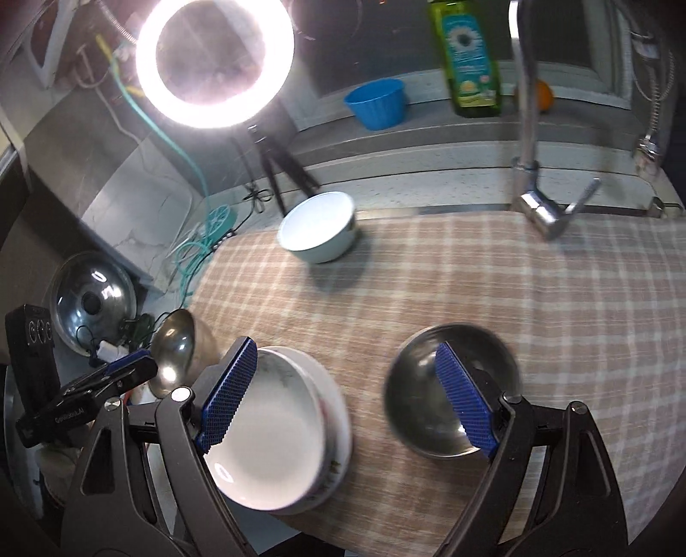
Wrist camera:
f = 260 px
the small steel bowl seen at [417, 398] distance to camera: 212 millimeters
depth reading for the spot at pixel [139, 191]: 520 millimeters
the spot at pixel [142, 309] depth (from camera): 625 millimeters
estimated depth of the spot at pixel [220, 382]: 80 millimeters
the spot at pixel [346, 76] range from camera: 440 millimeters
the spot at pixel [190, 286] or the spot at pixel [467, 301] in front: the spot at pixel [467, 301]
